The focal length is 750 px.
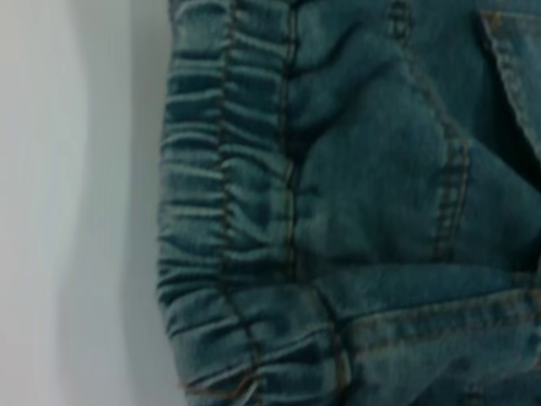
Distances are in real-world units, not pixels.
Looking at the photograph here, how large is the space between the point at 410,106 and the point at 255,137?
0.195 ft

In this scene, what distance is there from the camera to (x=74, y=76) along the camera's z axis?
0.22 m

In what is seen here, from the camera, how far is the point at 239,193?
22.7 cm

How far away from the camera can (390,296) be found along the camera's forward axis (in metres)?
0.24

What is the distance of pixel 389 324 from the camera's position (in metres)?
0.24

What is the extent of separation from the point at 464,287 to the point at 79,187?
13.2 cm

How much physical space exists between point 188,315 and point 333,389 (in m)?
0.05

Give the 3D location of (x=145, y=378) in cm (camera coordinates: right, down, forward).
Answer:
(-3.5, 5.0, 21.1)

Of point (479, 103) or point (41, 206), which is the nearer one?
point (41, 206)

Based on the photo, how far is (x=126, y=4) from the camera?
232mm

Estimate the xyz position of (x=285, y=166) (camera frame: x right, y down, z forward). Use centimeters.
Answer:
(0.5, -1.2, 23.5)

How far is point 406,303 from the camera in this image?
0.24 meters

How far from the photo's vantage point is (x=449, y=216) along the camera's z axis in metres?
0.26

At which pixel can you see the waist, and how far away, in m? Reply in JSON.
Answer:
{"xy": [231, 199], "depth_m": 0.226}

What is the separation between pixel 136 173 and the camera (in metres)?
0.22

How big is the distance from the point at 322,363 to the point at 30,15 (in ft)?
0.44

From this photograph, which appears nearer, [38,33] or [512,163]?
[38,33]
